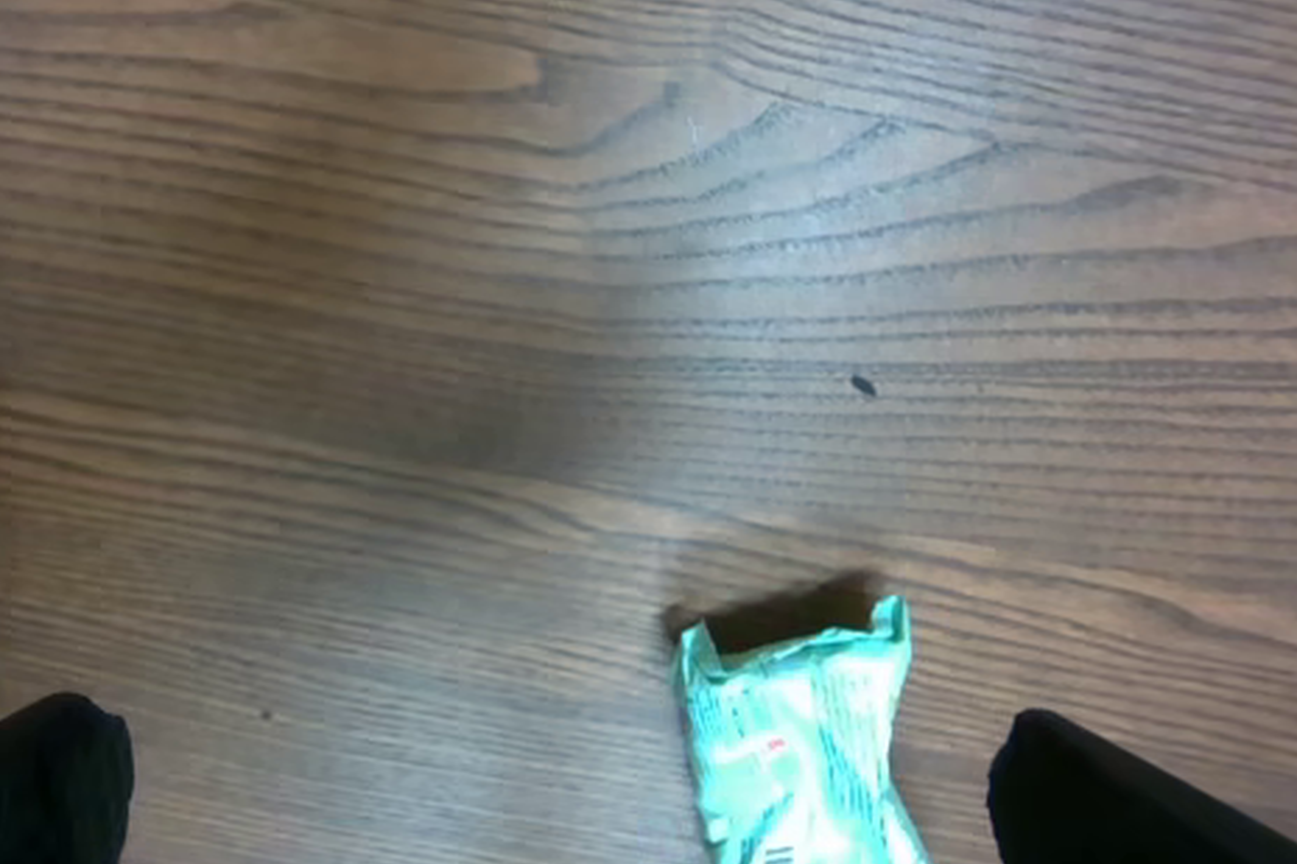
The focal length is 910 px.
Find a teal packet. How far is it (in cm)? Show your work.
Location: (817, 851)
Edge pixels: (698, 788), (886, 762)
Apparent size = sqrt((886 - 698)^2 + (788 - 762)^2) = 190 px
True size: about 5.8 cm
Distance = focal length * true size / apparent size = 910 * 5.8 / 190 = 27.8 cm
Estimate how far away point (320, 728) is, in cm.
30.3
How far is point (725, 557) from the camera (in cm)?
28.7
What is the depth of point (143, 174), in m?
0.260
